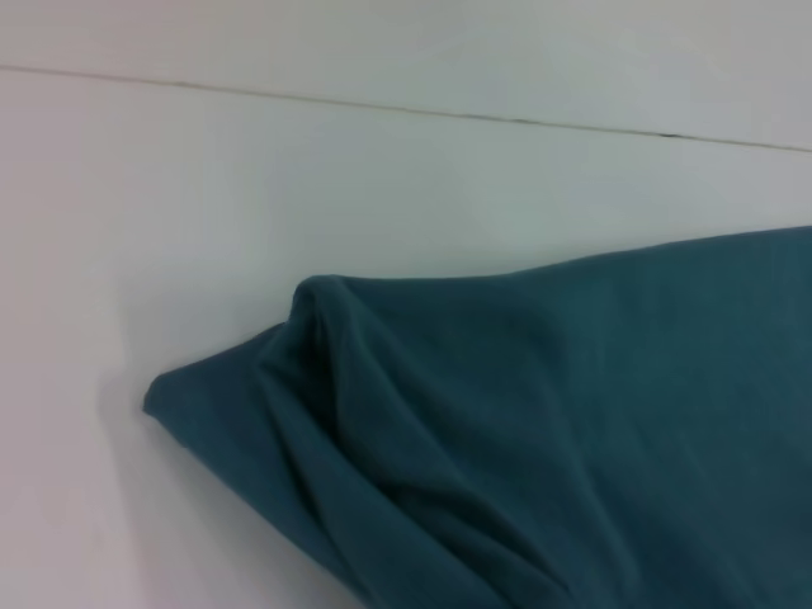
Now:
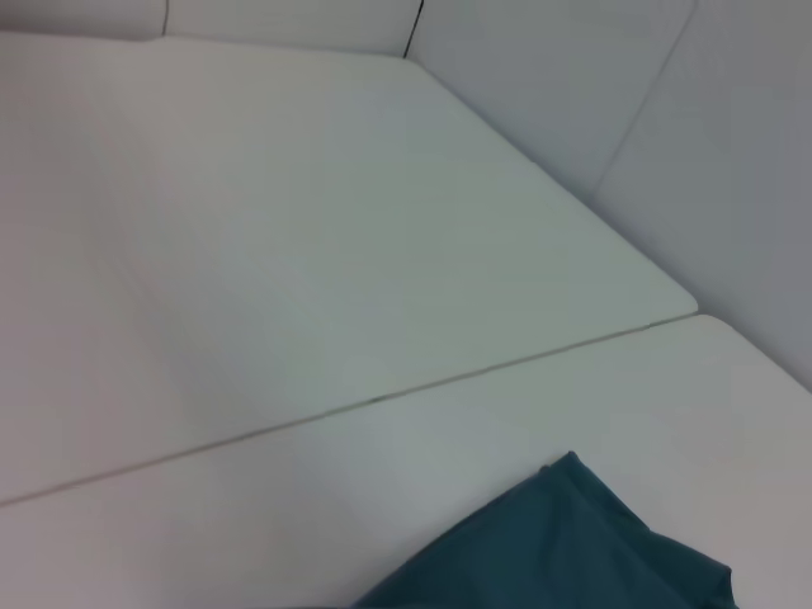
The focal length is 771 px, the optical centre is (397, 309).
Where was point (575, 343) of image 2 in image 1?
out of view
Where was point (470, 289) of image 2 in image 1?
[769, 63]
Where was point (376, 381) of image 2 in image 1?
[663, 118]
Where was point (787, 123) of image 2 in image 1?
out of view
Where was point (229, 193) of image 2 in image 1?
out of view
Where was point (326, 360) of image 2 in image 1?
[610, 80]
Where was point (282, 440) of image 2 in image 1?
[560, 141]
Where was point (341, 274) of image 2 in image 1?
[629, 0]
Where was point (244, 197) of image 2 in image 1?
out of view
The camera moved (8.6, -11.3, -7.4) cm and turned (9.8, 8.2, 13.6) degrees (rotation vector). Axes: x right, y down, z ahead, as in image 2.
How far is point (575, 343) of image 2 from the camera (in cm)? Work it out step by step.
Match in image 1: out of view, so can't triangulate
Depth ≈ 72.0 cm
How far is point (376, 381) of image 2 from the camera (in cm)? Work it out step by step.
Match in image 1: (663, 118)
Lens distortion: small
With the camera's turn undone = (663, 118) rotated by (-9.8, -8.2, -13.6) degrees = (506, 216)
Disparity in y = 216 - 381 = -165 px
Pixels from centre = 216 - 309 = -93 px
Depth = (focal length · move down - pixels from centre · move ahead) / disparity = (771 · (-11.3) - (-93) · (-7.4)) / (-165) = (-8712.3 - 688.2) / (-165) = -9400.5 / (-165) = 57.0 cm
